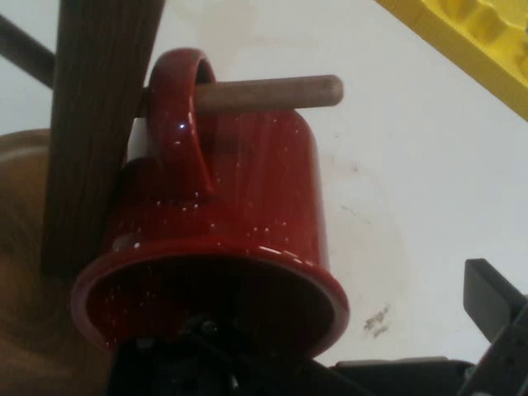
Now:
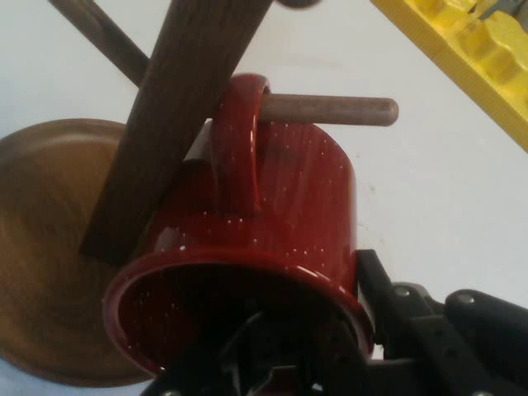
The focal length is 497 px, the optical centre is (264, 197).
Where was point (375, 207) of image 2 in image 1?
[359, 187]
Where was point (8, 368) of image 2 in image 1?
out of view
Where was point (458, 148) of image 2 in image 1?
[443, 115]
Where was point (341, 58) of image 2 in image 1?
[312, 36]
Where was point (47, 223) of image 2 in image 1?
[4, 245]
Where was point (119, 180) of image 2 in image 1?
[58, 193]
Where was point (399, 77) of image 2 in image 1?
[375, 48]
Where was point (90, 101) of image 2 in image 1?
[43, 110]
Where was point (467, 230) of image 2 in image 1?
[458, 200]
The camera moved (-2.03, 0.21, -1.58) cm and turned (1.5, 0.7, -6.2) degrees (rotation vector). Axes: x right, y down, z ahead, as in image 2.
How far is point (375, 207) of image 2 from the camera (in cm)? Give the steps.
Same point in image 1: (359, 187)
Lens distortion: small
With the camera's turn undone = (359, 187) rotated by (-1.5, -0.7, 6.2) degrees = (353, 210)
Parallax in x = 353 - 375 = -22 px
Pixels from centre = 353 - 264 = 89 px
Depth = (focal length * move right - pixels from centre * move ahead) / parallax = (497 * (-2.03) - 89 * (-1.58)) / (-22) = (-1008.91 - (-140.62)) / (-22) = -868.29 / (-22) = 39.5 cm
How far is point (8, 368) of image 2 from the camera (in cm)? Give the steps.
Same point in image 1: out of view, so can't triangulate
Depth by eye ≈ 22.8 cm
